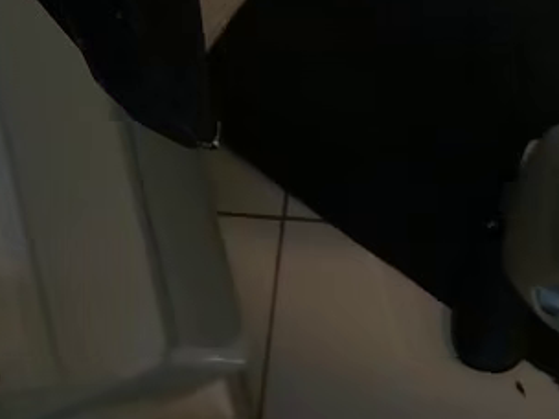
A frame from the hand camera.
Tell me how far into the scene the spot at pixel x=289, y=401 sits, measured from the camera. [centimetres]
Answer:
around 62.6 cm
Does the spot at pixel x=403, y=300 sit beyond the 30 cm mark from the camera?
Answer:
yes
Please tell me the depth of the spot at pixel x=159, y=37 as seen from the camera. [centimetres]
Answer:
around 9.2 cm
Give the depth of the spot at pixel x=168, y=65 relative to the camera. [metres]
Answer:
around 0.097 m
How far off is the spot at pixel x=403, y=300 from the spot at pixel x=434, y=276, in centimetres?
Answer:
around 3.4 cm
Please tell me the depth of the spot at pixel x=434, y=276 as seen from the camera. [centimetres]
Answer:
around 61.9 cm
